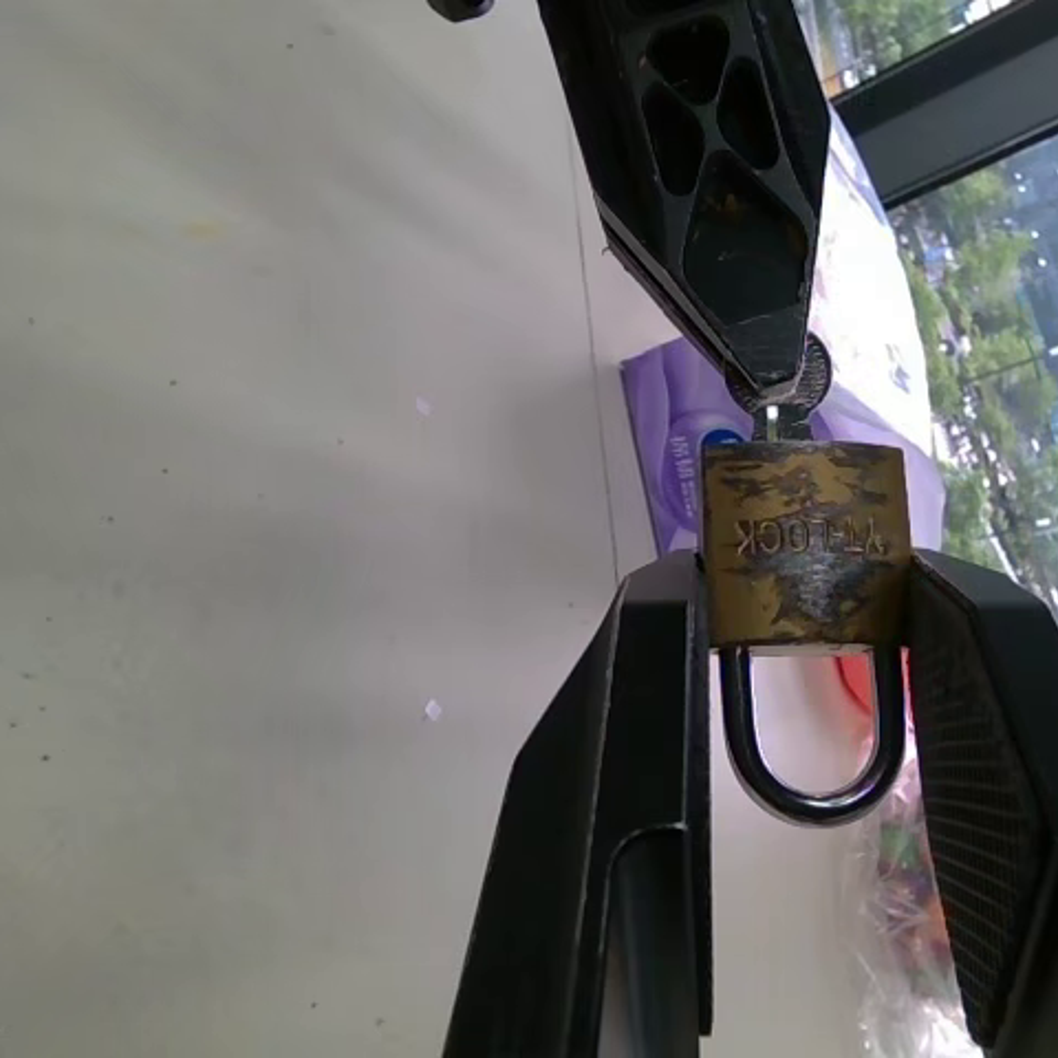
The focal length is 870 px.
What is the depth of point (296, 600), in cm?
18.8
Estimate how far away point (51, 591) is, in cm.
14.7
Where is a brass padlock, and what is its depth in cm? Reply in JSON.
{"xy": [807, 552], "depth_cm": 9.8}
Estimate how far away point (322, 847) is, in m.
0.17
